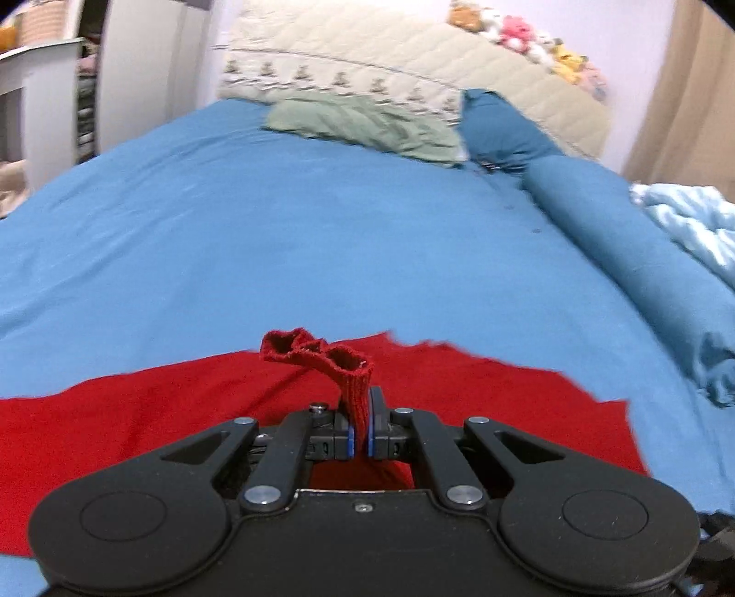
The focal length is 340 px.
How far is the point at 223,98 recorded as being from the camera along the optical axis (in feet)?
3.719

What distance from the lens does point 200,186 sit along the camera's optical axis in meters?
0.480

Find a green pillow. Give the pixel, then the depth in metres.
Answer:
(368,126), 0.914 metres

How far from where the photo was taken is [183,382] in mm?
227

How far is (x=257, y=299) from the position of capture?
32.2 cm

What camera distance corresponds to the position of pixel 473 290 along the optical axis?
0.438 meters

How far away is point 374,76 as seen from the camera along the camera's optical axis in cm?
110.7

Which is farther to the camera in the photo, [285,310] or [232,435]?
[285,310]

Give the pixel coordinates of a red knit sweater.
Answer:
(184,413)

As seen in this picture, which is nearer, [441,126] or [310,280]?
[310,280]

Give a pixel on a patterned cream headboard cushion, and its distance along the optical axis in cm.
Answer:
(349, 69), 109.0 cm

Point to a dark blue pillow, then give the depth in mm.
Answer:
(501, 133), 1100 mm

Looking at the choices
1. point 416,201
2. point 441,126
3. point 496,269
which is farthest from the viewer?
point 441,126

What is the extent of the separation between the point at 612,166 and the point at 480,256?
1.383m

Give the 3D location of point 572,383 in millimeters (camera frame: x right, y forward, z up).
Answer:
(240, 334, -74)

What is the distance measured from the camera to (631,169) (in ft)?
3.208

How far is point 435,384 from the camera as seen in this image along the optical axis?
0.946 ft

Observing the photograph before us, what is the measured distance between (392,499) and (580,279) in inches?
26.63

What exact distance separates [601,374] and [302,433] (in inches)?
17.31

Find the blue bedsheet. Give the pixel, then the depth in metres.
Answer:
(322, 239), 0.438 metres

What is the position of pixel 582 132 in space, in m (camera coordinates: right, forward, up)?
(1.049, 1.196, 0.887)

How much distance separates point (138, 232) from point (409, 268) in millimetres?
354
